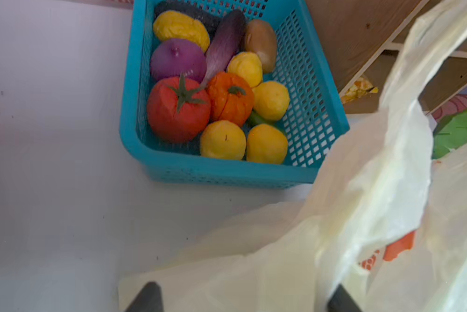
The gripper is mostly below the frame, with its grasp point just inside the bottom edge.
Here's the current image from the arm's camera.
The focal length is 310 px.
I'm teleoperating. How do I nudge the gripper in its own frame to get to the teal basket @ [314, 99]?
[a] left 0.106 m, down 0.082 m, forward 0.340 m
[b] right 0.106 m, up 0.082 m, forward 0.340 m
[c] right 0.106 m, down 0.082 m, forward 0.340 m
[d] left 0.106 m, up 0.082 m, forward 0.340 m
[c] right 0.106 m, down 0.082 m, forward 0.340 m
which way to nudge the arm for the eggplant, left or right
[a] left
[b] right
[a] left
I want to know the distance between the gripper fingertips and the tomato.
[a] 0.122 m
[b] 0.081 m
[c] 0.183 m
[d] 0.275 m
[d] 0.275 m
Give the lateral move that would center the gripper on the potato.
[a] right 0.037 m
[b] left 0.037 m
[a] right 0.037 m
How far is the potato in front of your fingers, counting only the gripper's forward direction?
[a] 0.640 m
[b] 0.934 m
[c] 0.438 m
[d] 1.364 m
[c] 0.438 m
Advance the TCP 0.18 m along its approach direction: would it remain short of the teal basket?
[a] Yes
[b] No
[a] Yes
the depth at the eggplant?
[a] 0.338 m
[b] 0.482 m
[b] 0.482 m
